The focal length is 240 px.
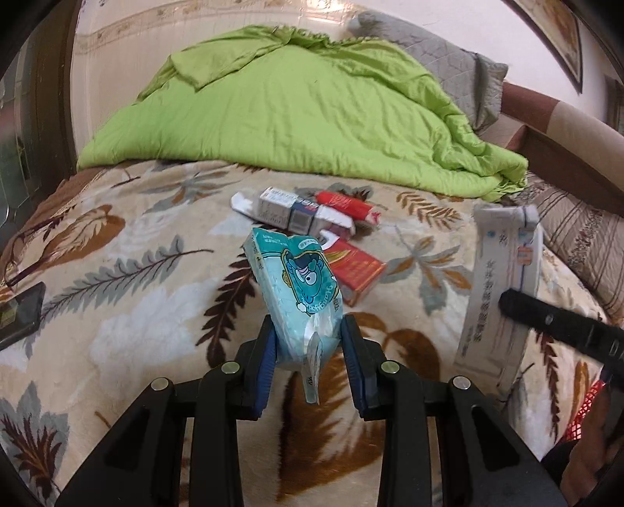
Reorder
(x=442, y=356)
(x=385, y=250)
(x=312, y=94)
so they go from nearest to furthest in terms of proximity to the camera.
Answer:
(x=442, y=356) → (x=385, y=250) → (x=312, y=94)

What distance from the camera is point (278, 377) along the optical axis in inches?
5.88

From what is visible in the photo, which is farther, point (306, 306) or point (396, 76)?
point (396, 76)

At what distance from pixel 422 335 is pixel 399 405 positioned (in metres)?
0.16

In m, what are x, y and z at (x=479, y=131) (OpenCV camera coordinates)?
(0.730, -0.558, 0.738)

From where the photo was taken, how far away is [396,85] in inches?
21.70

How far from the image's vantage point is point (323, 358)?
0.360 ft

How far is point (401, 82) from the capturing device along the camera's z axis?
54.2cm

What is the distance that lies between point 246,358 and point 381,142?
1.845 feet

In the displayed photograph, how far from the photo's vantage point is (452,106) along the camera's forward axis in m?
0.54

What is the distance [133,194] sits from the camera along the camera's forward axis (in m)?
0.30

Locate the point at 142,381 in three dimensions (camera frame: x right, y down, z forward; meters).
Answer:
(-0.117, 0.084, 0.120)

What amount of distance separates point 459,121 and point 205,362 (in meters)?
0.83

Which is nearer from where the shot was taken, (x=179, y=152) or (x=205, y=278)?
(x=205, y=278)

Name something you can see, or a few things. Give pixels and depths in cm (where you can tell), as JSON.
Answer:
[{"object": "grey pillow", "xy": [441, 70]}, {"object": "wooden headboard", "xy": [562, 144]}, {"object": "dark phone", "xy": [20, 316]}, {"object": "leaf-patterned blanket", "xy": [137, 281], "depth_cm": 18.9}, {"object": "green quilt", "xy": [296, 113], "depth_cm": 44.4}, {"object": "teal tissue pack", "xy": [298, 289], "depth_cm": 11.8}]

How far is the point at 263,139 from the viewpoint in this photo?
425mm

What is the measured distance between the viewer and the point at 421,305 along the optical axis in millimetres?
226

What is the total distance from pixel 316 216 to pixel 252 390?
0.21 m
